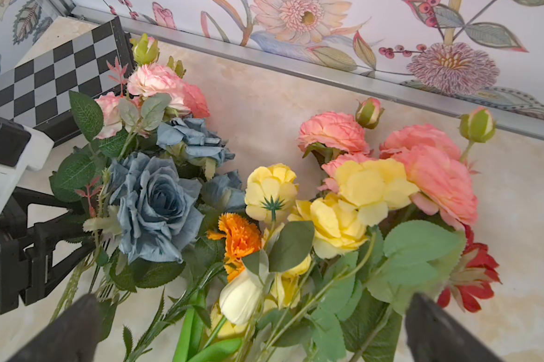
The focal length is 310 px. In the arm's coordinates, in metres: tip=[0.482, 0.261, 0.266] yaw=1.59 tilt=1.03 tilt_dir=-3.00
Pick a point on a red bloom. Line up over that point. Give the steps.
Red bloom: pixel (474, 273)
Where the gripper would land: (298, 334)
Gap right in the image ≈ 0.144 m
Gap up in the image ≈ 0.042 m
Image right, in the arm's axes = (cos(yaw), sin(yaw)) = (cos(1.59), sin(1.59)) = (-0.019, 1.000)
Image up, in the arm's axes = (-sin(yaw), cos(yaw)) = (-1.000, -0.019)
Move = gap right × image right + gap up × image up = 0.144 × (-0.019, 1.000) + 0.042 × (-1.000, -0.019) = (-0.045, 0.143) m
Goal = tip + move = (0.482, 0.261) + (-0.045, 0.143) = (0.437, 0.404) m
Distance to move = √((-0.045)² + 0.143²) = 0.150 m
Lined up to begin with (within 0.02 m)? 0.150 ≥ 0.02, so no
